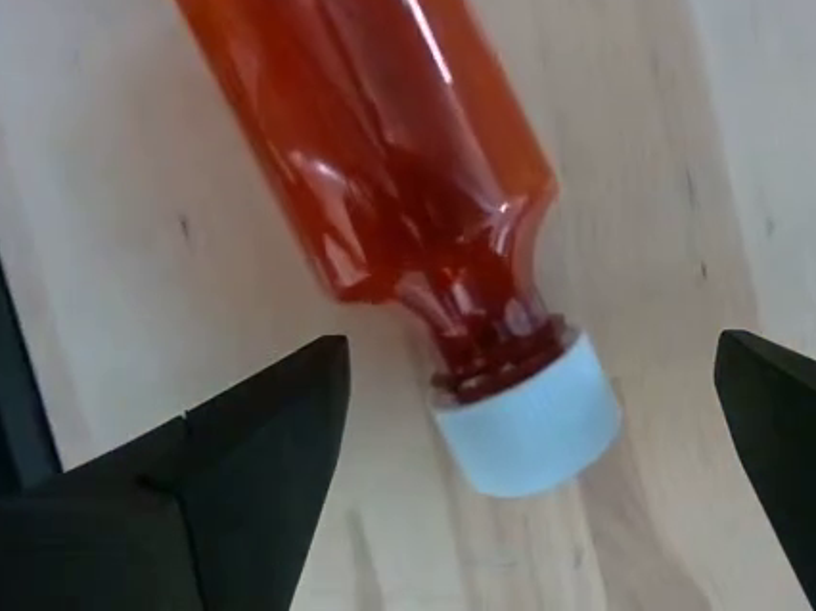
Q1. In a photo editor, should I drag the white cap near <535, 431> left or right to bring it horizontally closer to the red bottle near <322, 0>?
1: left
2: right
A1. 1

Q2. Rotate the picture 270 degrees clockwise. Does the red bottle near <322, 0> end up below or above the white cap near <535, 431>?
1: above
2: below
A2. 2

